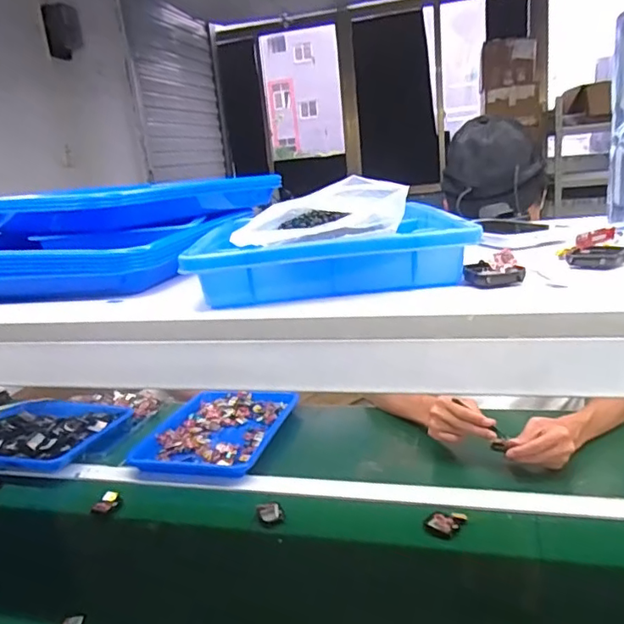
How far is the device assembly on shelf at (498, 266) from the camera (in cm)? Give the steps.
Endpoints: (463, 278), (525, 268)
Actual size ≈ 4.6 cm
Apparent size = √((525 - 463)² + (278 - 268)²) = 63 px
Focal length ≈ 550 px
Distance = focal length · actual size / apparent size = 550 · 4.6 / 63 = 40.2 cm
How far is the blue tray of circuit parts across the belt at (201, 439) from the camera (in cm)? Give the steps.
Endpoints: (124, 463), (297, 396)
Actual size ≈ 37.9 cm
Apparent size = √((297 - 124)² + (463 - 396)²) = 186 px
Distance = focal length · actual size / apparent size = 550 · 37.9 / 186 = 112.1 cm
